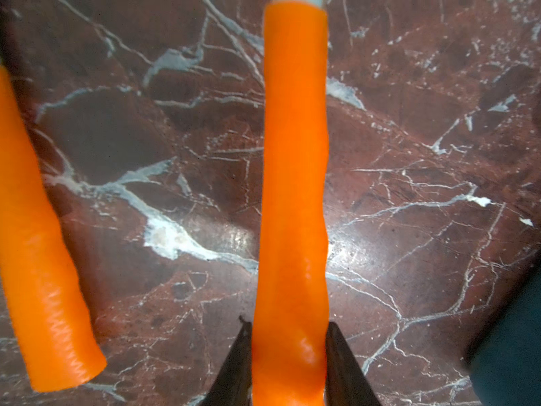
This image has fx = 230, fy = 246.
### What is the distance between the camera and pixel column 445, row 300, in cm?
17.2

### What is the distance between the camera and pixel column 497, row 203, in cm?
14.5

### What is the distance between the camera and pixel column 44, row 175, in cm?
11.3

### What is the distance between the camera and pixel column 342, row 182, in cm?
12.8

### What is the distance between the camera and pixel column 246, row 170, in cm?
12.0

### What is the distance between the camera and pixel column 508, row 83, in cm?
11.7

